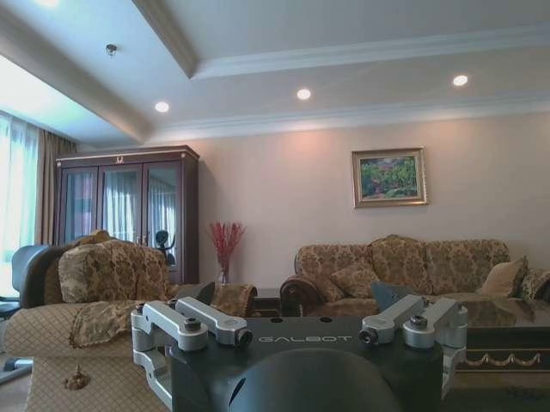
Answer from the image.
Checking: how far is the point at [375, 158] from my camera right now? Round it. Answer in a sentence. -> From the viewpoint of this photo, the point at [375, 158] is 144 inches away.
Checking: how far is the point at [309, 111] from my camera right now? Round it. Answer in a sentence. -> From the viewpoint of this photo, the point at [309, 111] is 149 inches away.
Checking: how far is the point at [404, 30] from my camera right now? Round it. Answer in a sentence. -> From the viewpoint of this photo, the point at [404, 30] is 104 inches away.
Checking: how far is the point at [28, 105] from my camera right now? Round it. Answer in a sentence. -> From the viewpoint of this photo, the point at [28, 105] is 118 inches away.
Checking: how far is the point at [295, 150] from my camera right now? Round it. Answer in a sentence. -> From the viewpoint of this photo, the point at [295, 150] is 150 inches away.
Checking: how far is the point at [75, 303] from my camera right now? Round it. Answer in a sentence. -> From the viewpoint of this photo, the point at [75, 303] is 60 inches away.
